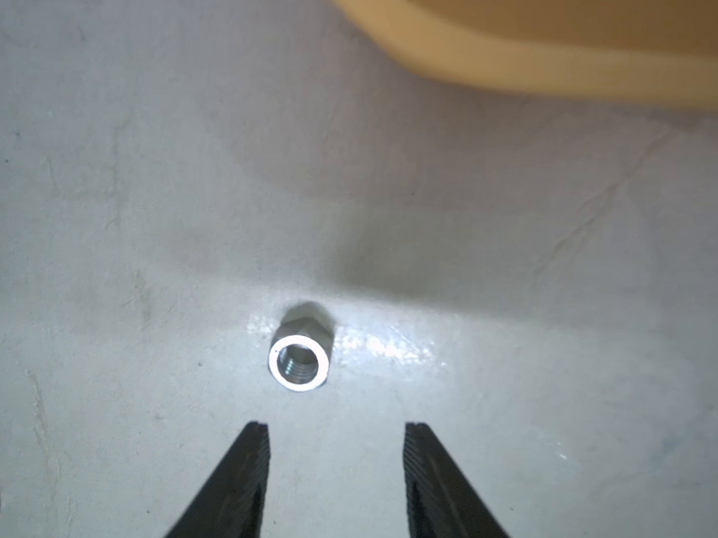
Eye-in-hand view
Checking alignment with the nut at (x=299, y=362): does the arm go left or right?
Left, I think.
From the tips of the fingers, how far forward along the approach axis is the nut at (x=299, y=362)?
0.044 m or so.
